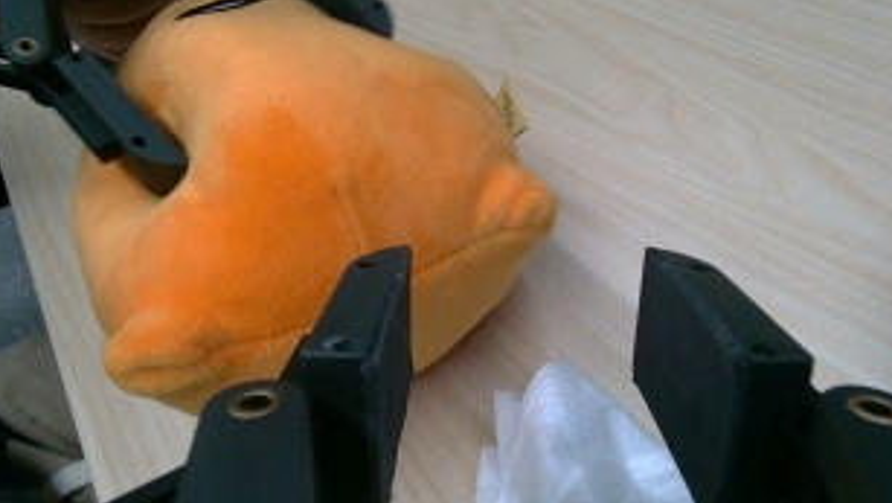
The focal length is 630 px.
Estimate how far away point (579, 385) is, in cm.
16.2
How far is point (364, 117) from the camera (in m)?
0.145
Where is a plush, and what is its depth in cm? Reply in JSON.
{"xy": [344, 135], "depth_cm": 14.2}
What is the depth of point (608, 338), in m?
0.193
